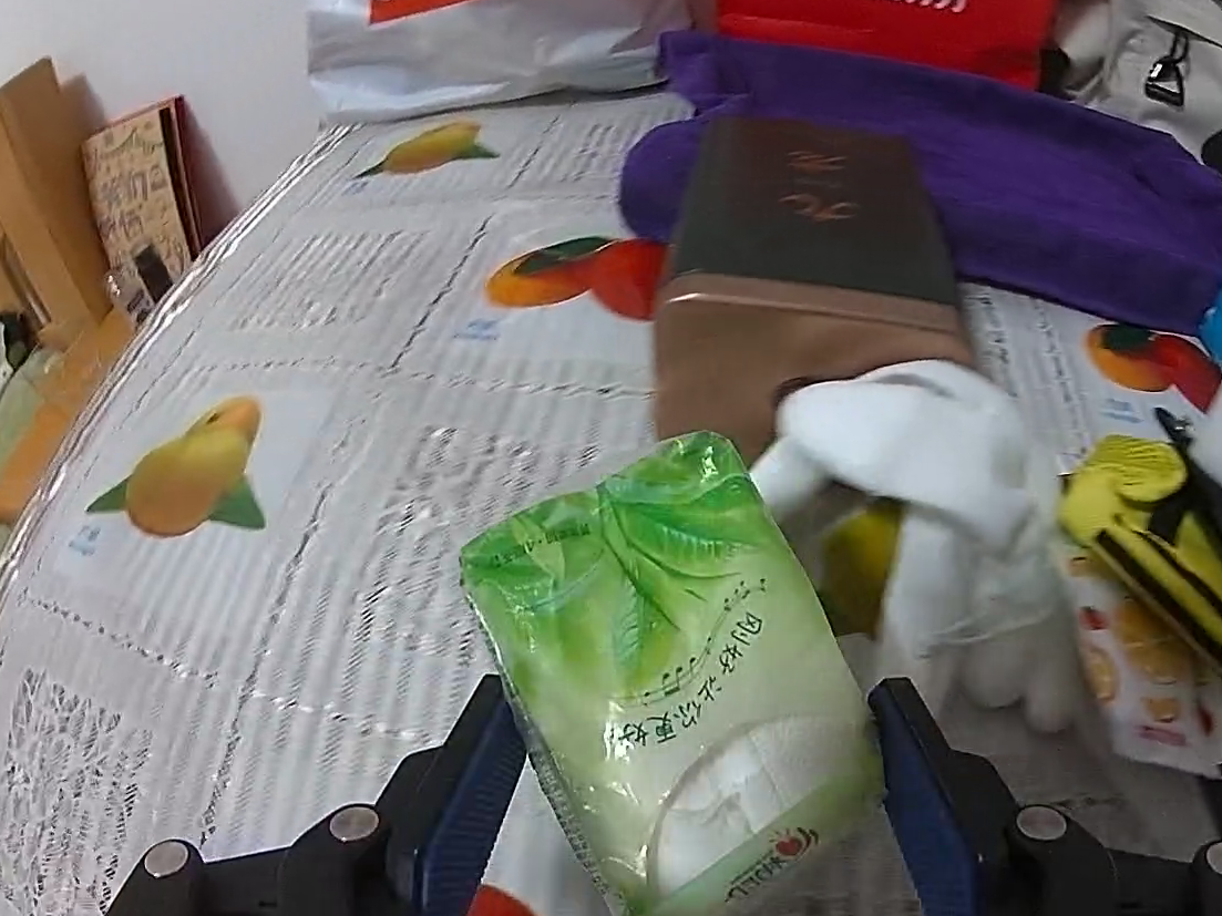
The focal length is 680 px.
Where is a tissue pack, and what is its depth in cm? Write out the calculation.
Position in the image: (691, 713)
Edges: (532, 761), (825, 621)
Size in the image = √((825 − 532)² + (761 − 621)²) = 325 px
Physical size ≈ 5.4 cm
Distance from the camera = focal length × physical size / size in the image = 680 × 5.4 / 325 = 11.3 cm
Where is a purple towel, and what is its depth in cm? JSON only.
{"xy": [1067, 224], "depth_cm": 23.5}
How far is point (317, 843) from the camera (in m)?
0.067
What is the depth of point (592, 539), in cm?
11.5
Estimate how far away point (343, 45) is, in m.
0.309
